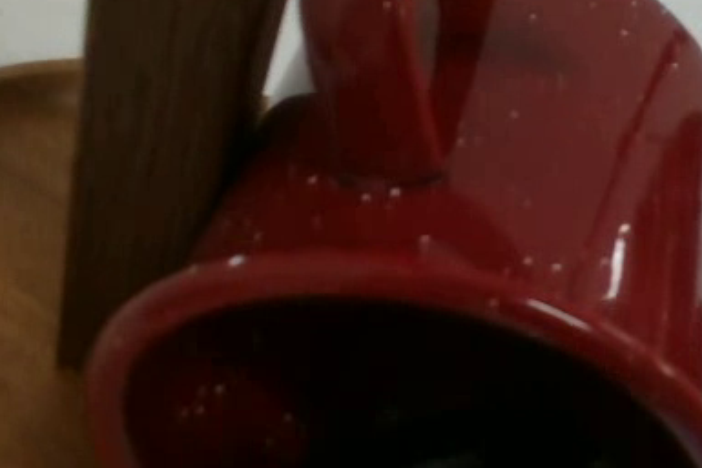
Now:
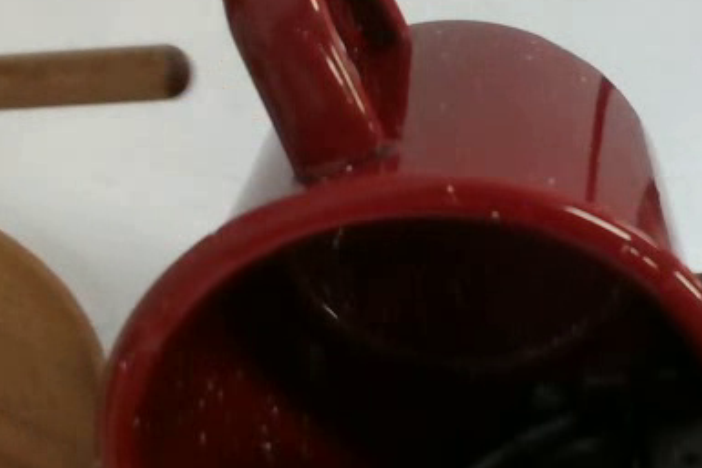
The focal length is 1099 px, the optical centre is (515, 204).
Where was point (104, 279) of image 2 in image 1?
hidden
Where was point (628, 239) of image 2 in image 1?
moved
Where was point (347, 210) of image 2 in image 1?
moved
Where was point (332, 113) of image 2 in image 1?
moved
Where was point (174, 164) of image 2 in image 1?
hidden
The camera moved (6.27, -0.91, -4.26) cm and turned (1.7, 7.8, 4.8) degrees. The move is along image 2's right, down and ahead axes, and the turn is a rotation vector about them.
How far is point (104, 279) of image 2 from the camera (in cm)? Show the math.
In image 1: hidden, so can't triangulate
Depth ≈ 34.2 cm
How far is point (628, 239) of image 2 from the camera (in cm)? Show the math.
In image 1: it moved, so can't triangulate
Depth ≈ 13.6 cm
